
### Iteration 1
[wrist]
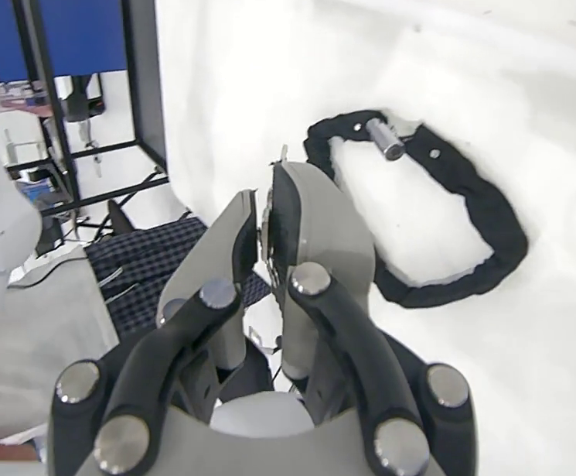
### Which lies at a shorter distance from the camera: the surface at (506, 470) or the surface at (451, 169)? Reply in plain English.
In the depth comparison of the surface at (506, 470) and the surface at (451, 169), the closer one is the surface at (451, 169).


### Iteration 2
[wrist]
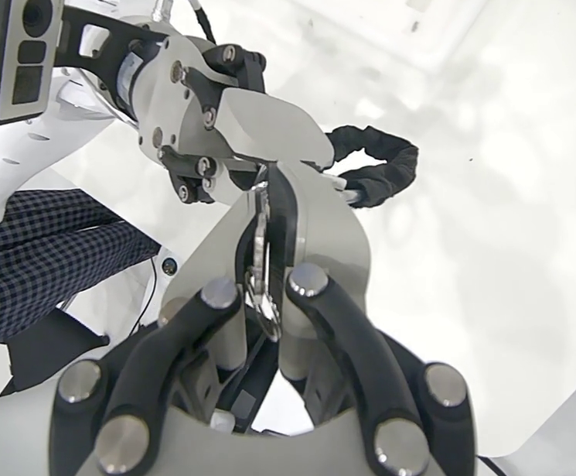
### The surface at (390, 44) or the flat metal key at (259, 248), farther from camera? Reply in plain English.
Looking at the surface at (390, 44) and the flat metal key at (259, 248), the one further back is the surface at (390, 44).

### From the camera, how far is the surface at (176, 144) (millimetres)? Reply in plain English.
From the lens, the surface at (176, 144) is about 194 millimeters away.

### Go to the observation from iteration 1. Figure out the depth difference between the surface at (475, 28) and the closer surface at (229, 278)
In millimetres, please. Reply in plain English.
From the camera, the surface at (475, 28) is more distant than the surface at (229, 278) by 139 millimeters.

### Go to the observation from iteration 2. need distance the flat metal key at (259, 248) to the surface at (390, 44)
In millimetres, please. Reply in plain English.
Between the flat metal key at (259, 248) and the surface at (390, 44), the distance is 365 millimeters.


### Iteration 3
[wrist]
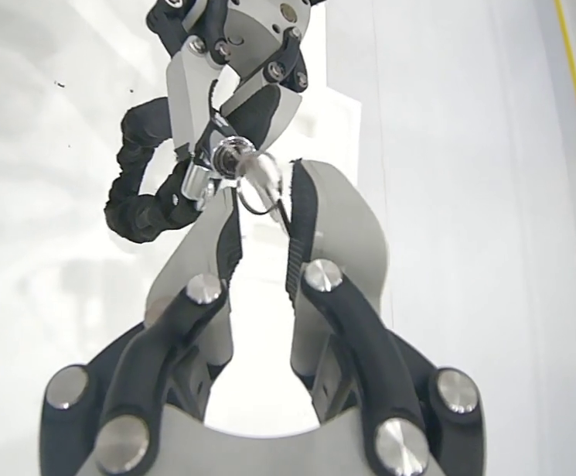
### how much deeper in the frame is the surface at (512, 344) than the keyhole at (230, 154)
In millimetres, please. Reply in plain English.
The additional distance from the camera to the surface at (512, 344), beyond the keyhole at (230, 154), is 1639 millimeters.

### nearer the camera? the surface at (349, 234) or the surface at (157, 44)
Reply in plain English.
Of the surface at (349, 234) and the surface at (157, 44), the one in front from the camera's view is the surface at (349, 234).


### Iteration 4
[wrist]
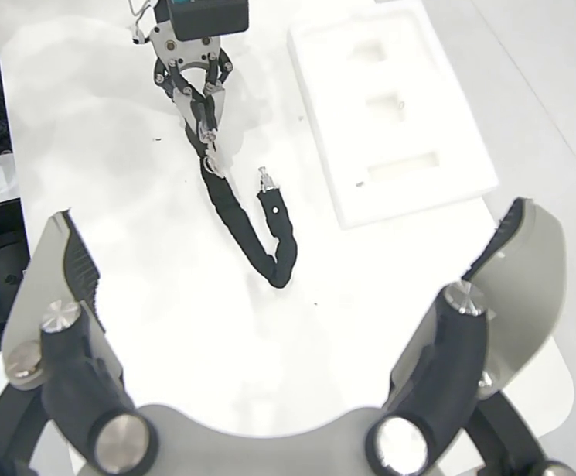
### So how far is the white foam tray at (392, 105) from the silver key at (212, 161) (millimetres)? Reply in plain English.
In the real scene, the white foam tray at (392, 105) and the silver key at (212, 161) are separated by 262 millimeters, point to point.

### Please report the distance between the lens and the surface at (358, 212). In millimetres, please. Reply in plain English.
The surface at (358, 212) sits 464 millimeters from the camera.

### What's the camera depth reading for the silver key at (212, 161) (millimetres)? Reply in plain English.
Seen from the camera, the silver key at (212, 161) lies at a depth of 428 millimeters.

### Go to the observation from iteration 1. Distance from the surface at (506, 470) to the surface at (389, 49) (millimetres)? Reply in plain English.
Measured point to point, the surface at (389, 49) and the surface at (506, 470) are 437 millimeters apart.

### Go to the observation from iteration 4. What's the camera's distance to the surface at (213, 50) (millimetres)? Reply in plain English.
The picture puts the surface at (213, 50) at a depth of 381 millimeters.

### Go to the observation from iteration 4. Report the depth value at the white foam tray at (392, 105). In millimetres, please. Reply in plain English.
The white foam tray at (392, 105) has a depth from the camera of 499 millimeters.

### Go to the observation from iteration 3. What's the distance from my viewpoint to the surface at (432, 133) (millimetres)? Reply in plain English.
The camera depth at the surface at (432, 133) is 1659 millimeters.

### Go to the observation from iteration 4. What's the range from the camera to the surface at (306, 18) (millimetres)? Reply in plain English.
The picture puts the surface at (306, 18) at a depth of 547 millimeters.

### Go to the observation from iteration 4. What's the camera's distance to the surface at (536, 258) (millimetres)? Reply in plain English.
Seen from the camera, the surface at (536, 258) lies at a depth of 86 millimeters.

